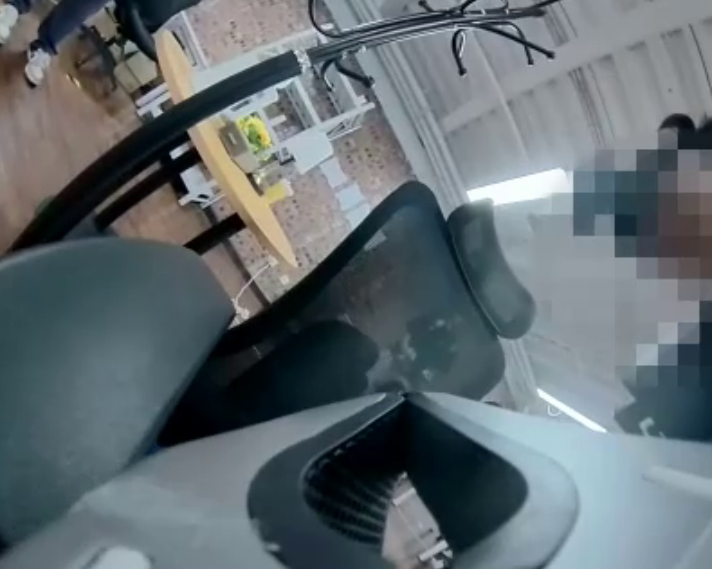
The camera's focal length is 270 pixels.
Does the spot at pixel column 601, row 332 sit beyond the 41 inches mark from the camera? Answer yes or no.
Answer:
yes
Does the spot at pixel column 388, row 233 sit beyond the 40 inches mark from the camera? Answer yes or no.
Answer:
no
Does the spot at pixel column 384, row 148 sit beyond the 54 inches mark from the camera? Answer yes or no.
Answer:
yes
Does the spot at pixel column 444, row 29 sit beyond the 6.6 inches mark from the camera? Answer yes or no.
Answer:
yes
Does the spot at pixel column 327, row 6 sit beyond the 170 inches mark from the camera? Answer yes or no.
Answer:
no
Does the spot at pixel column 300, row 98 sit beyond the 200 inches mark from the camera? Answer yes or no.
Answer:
no
